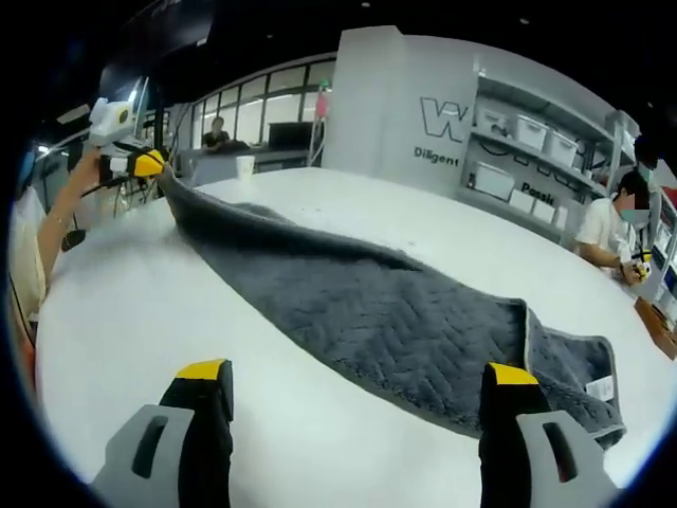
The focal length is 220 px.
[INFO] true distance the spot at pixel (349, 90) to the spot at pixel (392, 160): 1072 millimetres
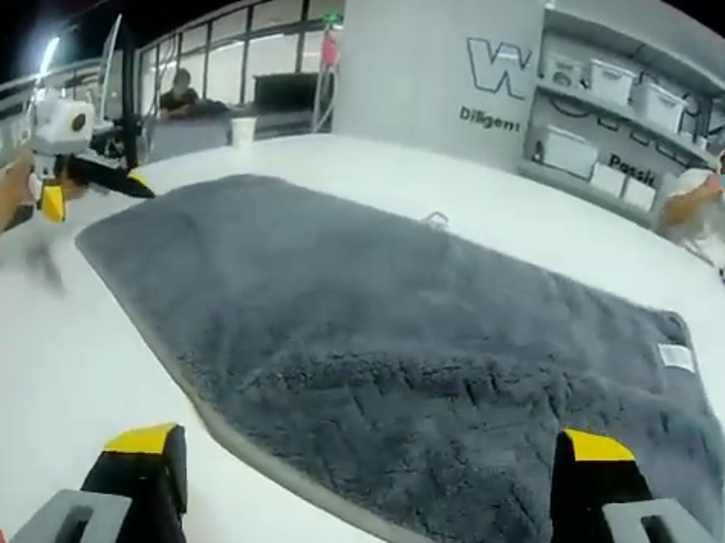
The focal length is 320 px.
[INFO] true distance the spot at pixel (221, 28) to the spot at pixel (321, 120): 3107 millimetres
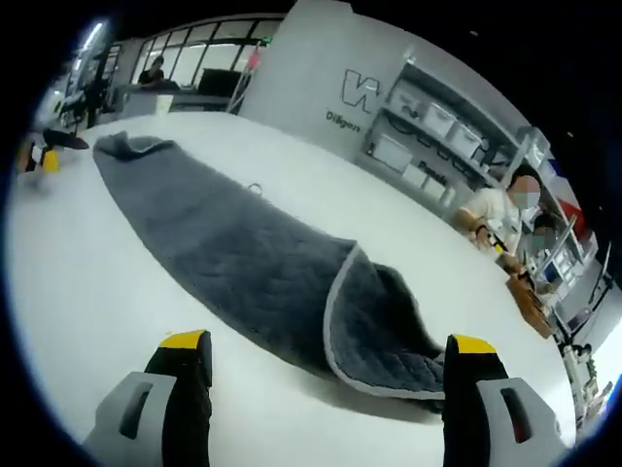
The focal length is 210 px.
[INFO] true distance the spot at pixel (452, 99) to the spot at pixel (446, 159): 796 millimetres
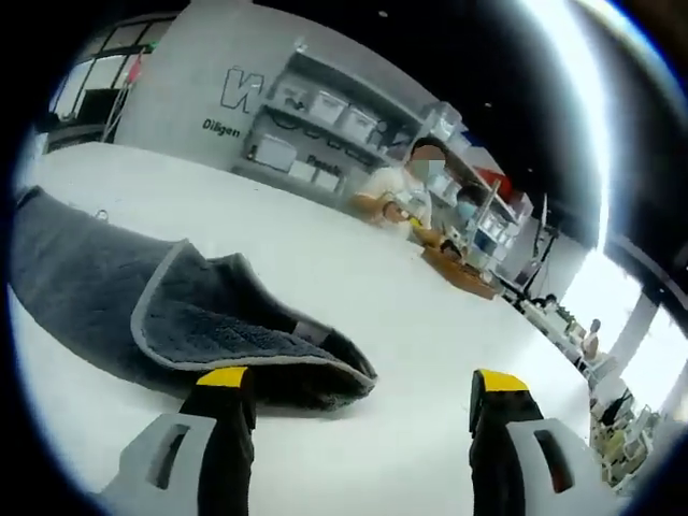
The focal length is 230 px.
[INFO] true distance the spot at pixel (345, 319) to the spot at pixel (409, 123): 2592 millimetres
